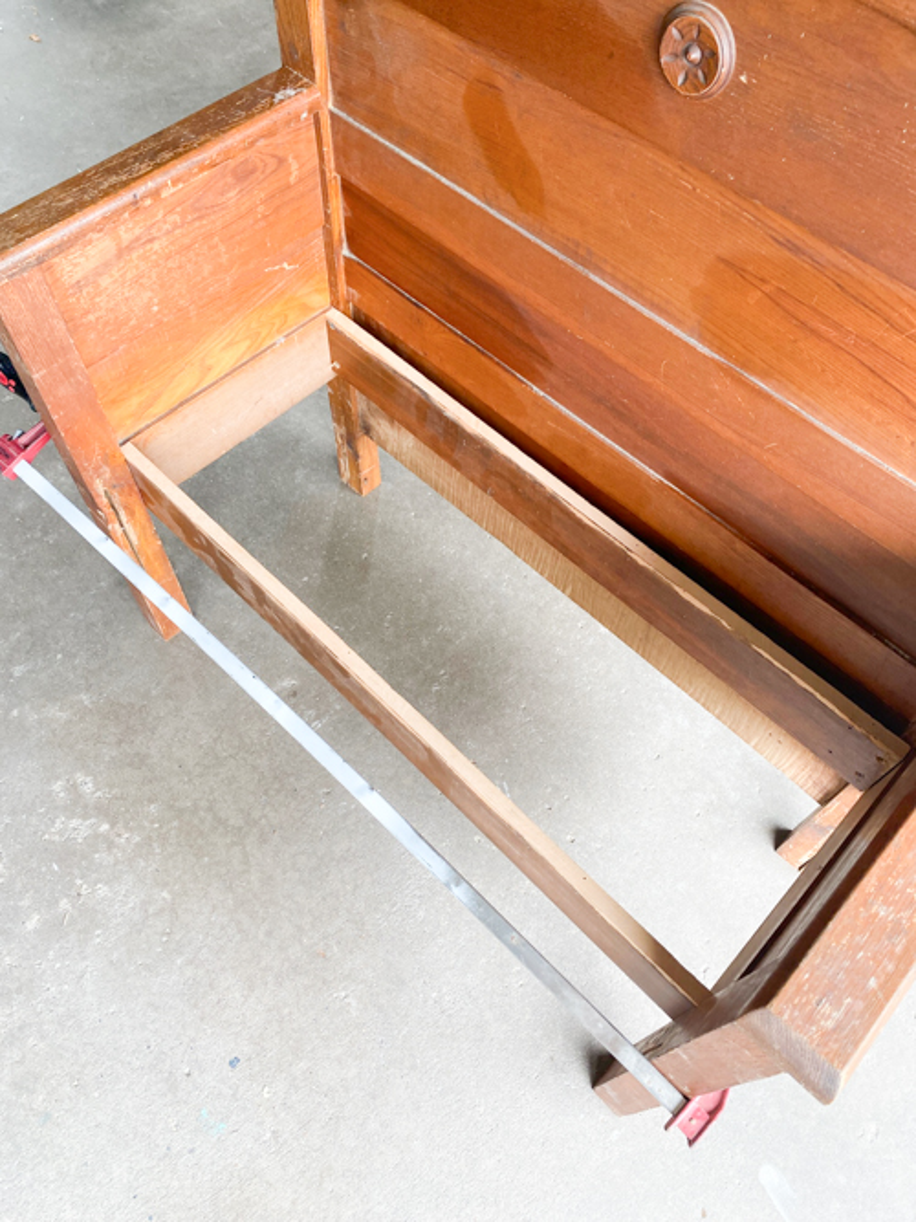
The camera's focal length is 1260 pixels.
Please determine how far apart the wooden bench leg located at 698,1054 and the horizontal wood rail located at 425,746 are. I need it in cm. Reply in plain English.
distance from the wooden bench leg located at 698,1054 to the horizontal wood rail located at 425,746 is roughly 54.4 centimetres

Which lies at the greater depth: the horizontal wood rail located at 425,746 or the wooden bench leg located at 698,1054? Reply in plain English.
Of the horizontal wood rail located at 425,746 and the wooden bench leg located at 698,1054, the more distant from the viewpoint is the horizontal wood rail.

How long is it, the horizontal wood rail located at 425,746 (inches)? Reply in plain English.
From one end to the other, the horizontal wood rail located at 425,746 is roughly 44.1 inches.

